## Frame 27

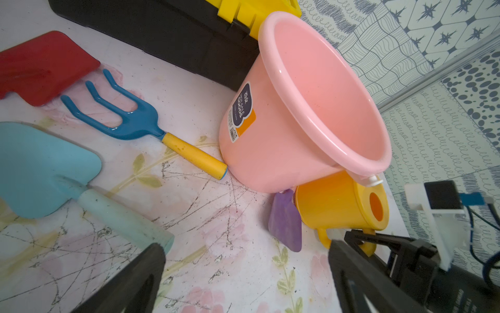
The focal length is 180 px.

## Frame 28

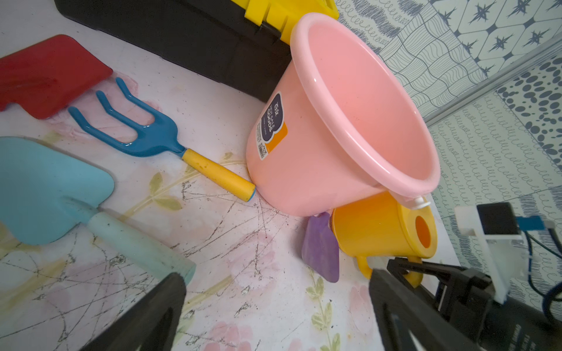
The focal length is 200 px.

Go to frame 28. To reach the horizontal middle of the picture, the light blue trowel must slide right.
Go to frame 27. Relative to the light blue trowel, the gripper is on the right.
